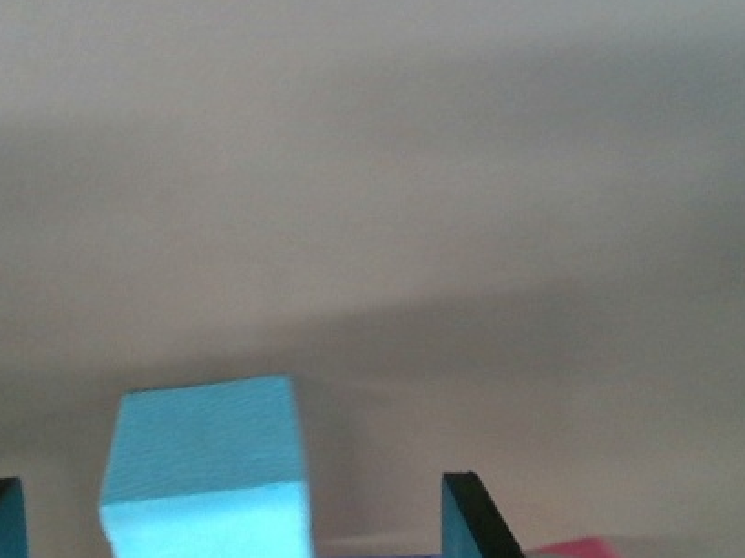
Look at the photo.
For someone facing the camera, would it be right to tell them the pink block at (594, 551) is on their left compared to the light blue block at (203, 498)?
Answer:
yes
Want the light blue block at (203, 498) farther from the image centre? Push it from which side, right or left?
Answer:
right
